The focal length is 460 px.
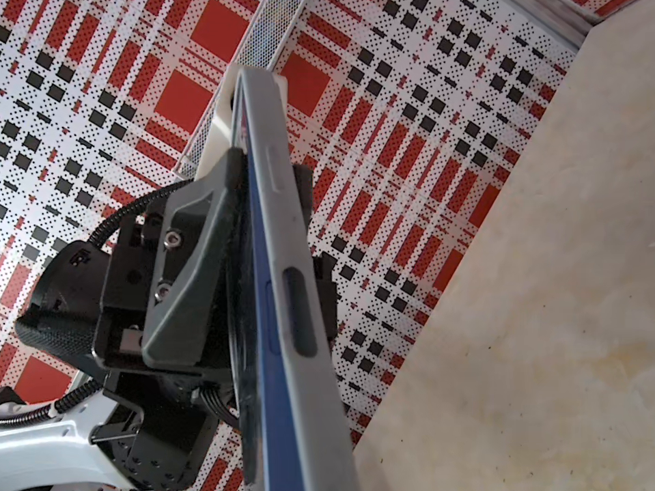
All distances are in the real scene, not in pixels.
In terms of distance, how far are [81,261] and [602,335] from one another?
38.9 cm

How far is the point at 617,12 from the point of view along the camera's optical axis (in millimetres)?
674

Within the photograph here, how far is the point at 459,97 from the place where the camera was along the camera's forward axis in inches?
29.87

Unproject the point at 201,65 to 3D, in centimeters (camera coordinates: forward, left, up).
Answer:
(70.7, 19.4, 25.5)

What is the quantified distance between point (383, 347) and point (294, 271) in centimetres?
68.9

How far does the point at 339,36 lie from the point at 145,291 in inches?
24.99

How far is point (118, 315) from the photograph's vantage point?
18.6 centimetres

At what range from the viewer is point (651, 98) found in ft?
1.612

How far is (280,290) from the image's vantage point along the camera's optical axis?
0.099m

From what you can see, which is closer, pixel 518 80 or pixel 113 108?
pixel 113 108

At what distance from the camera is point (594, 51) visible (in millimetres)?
662

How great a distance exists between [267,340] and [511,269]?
0.522 m

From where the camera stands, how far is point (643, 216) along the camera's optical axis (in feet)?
1.352

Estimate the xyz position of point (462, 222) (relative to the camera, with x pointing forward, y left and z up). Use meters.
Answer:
(0.771, -0.221, 0.032)

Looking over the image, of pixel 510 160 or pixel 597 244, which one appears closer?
pixel 597 244

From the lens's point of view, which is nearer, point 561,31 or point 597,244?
point 597,244

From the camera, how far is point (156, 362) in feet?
0.547

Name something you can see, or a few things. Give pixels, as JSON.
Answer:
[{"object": "grey band", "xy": [326, 438]}, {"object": "blue band", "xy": [281, 438]}]
